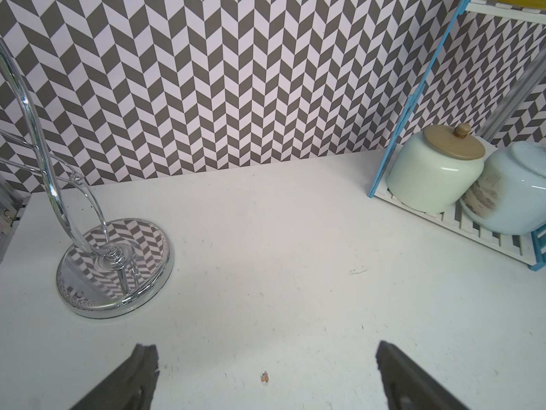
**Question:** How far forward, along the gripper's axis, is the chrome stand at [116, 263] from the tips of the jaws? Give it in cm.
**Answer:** Estimated 20.1 cm.

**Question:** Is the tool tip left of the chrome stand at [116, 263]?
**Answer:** no

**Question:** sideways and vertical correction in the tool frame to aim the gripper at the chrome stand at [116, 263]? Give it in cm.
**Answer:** Move 19.8 cm left and 11.1 cm down.

